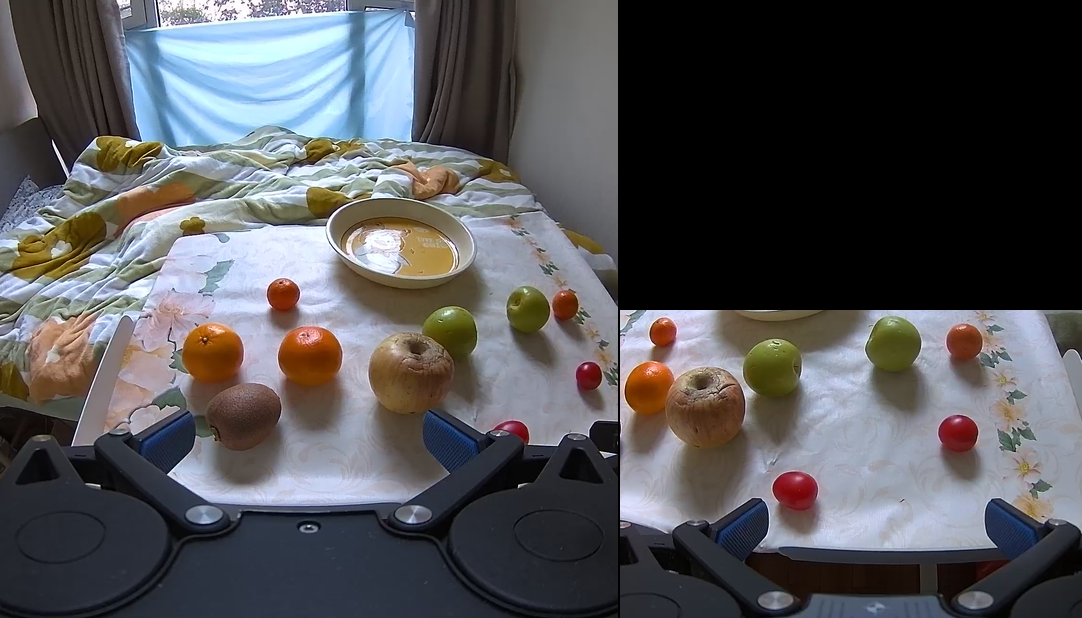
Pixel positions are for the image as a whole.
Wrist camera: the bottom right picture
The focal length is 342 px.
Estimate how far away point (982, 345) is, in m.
0.35
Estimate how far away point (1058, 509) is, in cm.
24.3
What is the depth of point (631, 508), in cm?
24.4
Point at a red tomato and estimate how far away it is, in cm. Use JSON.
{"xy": [796, 490], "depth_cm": 24.0}
